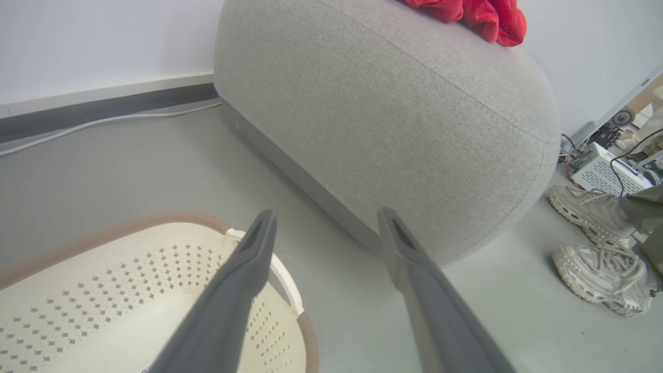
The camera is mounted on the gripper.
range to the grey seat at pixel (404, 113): 11 inches
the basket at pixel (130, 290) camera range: 11 inches
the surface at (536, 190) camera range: 11 inches
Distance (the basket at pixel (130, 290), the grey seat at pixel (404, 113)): 15 inches
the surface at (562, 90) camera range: 46 inches
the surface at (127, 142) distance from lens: 18 inches
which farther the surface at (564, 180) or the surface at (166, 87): The surface at (564, 180)
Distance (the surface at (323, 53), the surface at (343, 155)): 5 inches
